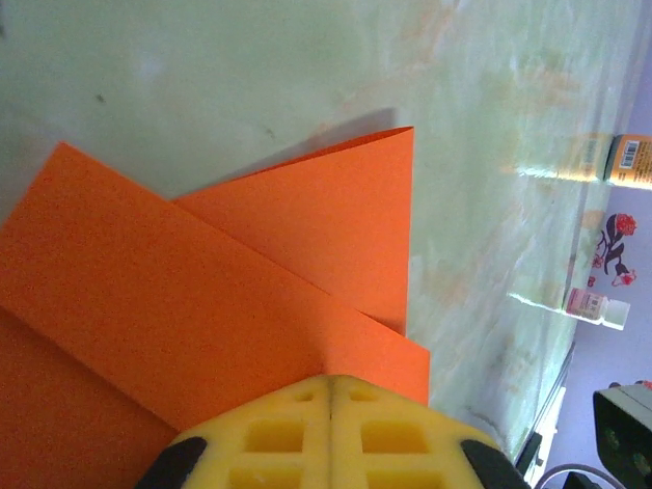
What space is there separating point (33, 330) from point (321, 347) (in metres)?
0.052

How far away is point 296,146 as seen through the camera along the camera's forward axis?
0.073 meters

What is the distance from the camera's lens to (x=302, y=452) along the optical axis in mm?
60

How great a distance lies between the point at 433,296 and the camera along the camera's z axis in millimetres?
138

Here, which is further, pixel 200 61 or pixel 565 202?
pixel 565 202

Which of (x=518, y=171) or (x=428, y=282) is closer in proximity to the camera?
(x=428, y=282)

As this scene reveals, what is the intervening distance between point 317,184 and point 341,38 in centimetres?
2.7

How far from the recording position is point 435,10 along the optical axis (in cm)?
9.7

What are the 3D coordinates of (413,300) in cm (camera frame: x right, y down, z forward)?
(2.7, 1.7, 12.7)

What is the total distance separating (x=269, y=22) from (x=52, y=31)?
31 millimetres

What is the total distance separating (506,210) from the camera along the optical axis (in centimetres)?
17.8

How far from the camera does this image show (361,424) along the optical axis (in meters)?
0.069

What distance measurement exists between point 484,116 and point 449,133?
0.087 ft

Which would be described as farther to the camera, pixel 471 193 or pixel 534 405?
pixel 534 405

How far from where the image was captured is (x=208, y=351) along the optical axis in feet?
0.218

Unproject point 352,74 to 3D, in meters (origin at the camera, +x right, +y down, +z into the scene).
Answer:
(0.005, -0.033, 0.080)

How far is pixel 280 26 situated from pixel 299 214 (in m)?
0.031

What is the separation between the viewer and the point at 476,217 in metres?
0.152

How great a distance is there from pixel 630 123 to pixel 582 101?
0.356 m

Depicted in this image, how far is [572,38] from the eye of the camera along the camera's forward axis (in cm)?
20.0

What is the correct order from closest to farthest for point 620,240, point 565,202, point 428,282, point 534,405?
1. point 428,282
2. point 565,202
3. point 534,405
4. point 620,240

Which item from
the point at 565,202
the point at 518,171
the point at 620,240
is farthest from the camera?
the point at 620,240

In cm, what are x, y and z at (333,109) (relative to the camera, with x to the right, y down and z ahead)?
(0.1, -2.6, 7.8)
